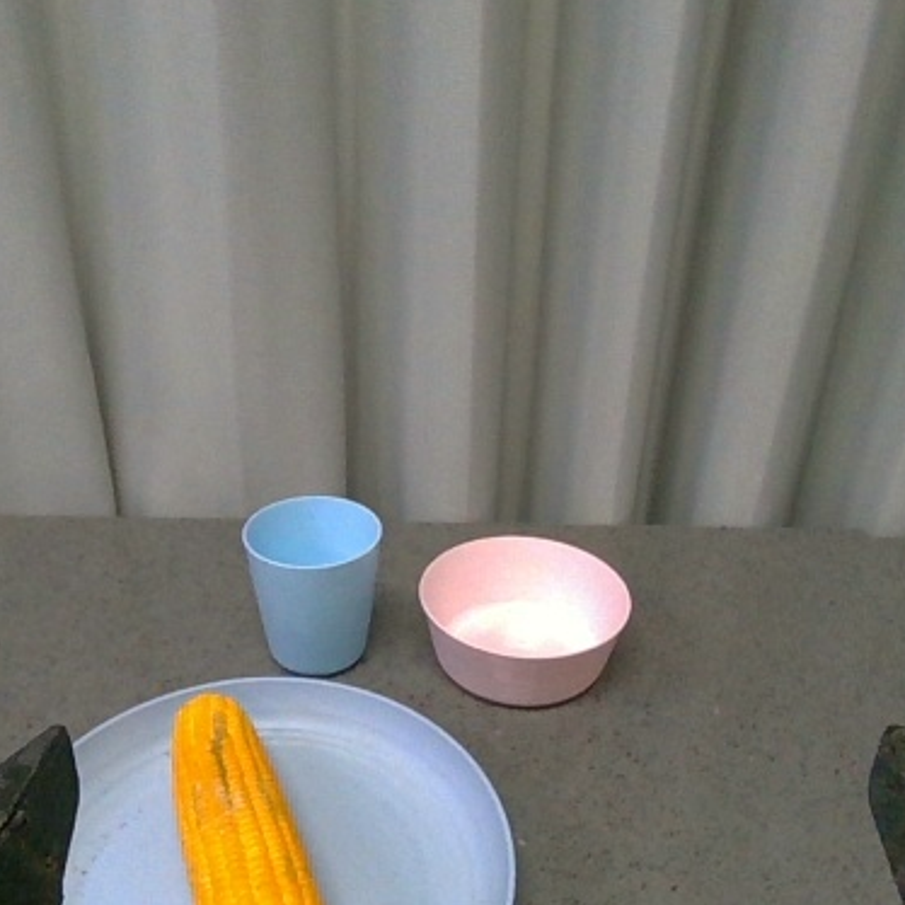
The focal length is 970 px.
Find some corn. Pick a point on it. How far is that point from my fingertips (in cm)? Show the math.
Where the fingertips would meet: at (451, 751), depth ~ 10.0 cm
Corn: at (248, 867), depth ~ 37.3 cm
Forward = object depth - fingertip depth = 37.3 - 10.0 = 27.3 cm
Right of the fingertips ~ -5.8 cm
Down from the fingertips ~ 10.7 cm
Total distance = sqrt(forward**2 + right**2 + down**2) = sqrt(27.3**2 + (-5.8)**2 + 10.7**2) = 29.9 cm
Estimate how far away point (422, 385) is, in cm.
67.5
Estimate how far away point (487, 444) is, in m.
0.701
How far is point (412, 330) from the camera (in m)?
0.655
